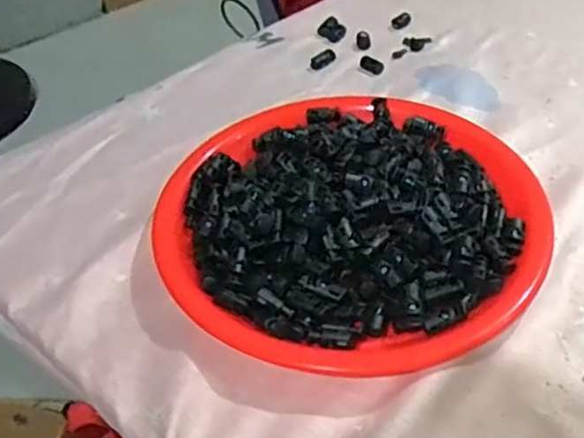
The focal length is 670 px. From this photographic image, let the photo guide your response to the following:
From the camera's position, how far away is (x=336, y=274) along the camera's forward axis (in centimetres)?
40.9

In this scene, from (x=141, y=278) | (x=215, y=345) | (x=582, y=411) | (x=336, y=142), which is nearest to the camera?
(x=582, y=411)

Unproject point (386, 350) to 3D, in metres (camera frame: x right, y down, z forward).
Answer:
(0.055, 0.077, 0.383)

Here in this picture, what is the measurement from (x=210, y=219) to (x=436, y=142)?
0.584 ft

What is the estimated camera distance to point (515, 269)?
1.328ft

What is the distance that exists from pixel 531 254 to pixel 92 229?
29.9cm

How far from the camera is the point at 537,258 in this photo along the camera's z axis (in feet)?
1.34

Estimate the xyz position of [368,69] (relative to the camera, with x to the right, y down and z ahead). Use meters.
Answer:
(0.072, -0.139, 0.616)

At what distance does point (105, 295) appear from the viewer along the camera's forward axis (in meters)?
0.44

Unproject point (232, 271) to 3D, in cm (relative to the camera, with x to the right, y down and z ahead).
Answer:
(-3.6, 3.3, 41.4)

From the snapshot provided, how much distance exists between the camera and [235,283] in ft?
1.34

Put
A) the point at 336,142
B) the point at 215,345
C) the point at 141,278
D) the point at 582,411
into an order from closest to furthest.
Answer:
1. the point at 582,411
2. the point at 215,345
3. the point at 141,278
4. the point at 336,142

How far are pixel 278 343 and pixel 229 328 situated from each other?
0.102 feet

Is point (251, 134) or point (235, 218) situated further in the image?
point (251, 134)

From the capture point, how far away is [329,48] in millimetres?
641

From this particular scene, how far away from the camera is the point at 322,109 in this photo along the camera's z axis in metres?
0.53

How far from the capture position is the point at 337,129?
516mm

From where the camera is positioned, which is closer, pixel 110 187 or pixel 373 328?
pixel 373 328

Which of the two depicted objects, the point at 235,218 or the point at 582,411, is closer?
the point at 582,411

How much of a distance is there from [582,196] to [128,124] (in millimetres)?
369

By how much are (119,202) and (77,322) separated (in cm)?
10.8

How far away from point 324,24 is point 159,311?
37.9 cm

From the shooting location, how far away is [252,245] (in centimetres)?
42.2
